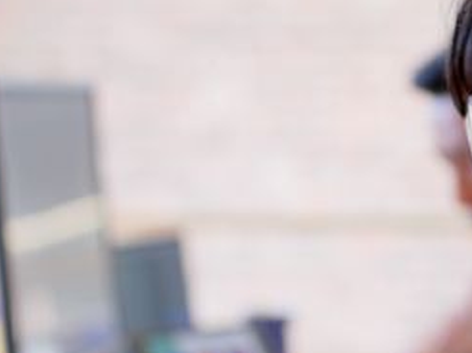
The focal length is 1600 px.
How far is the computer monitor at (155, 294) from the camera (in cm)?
294.7
